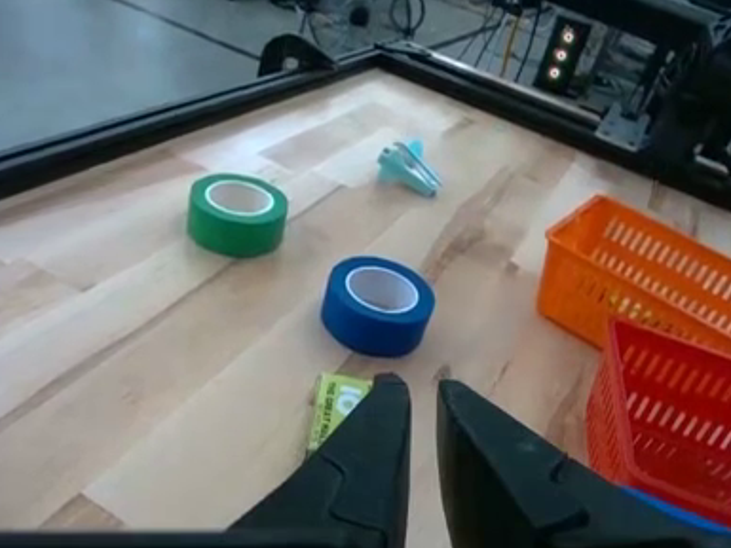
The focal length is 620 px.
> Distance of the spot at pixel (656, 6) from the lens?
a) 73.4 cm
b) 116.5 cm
b
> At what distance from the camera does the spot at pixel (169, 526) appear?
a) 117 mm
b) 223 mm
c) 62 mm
b
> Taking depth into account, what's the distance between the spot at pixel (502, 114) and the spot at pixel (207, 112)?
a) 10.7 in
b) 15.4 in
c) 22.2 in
b
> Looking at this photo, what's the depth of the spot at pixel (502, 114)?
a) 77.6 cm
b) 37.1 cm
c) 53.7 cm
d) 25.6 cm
a
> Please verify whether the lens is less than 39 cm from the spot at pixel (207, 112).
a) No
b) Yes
a
